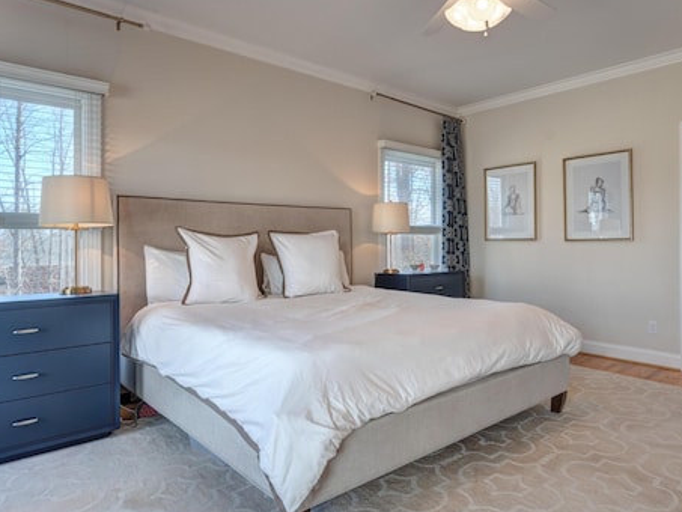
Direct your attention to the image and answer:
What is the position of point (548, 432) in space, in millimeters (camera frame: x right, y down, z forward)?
(1218, 1031, 2655)

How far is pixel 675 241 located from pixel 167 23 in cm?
447

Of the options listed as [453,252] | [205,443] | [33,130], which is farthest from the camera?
[453,252]

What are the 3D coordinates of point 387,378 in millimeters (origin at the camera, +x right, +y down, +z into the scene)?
(196, 499, 1906)

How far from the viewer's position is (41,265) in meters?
3.10

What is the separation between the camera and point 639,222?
161 inches

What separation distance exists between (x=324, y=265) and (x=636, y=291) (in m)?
2.91

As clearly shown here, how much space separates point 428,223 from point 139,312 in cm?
325

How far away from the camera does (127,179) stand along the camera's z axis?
133 inches

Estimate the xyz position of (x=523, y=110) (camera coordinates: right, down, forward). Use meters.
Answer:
(2.00, -1.59, 4.92)

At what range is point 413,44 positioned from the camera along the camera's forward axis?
3729 millimetres

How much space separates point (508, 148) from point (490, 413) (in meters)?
3.53

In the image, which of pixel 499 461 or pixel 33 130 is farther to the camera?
pixel 33 130

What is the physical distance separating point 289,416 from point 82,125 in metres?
2.56

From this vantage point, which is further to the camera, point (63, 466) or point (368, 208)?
point (368, 208)

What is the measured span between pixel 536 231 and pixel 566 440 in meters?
2.81

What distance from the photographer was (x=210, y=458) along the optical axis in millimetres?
2513

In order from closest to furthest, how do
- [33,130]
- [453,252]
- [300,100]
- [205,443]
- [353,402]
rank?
[353,402]
[205,443]
[33,130]
[300,100]
[453,252]

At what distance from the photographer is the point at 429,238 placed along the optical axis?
532cm

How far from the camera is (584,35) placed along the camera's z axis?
346 centimetres

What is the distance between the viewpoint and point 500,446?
2512mm

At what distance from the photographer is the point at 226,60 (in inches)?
149

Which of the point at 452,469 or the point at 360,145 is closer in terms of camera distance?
the point at 452,469
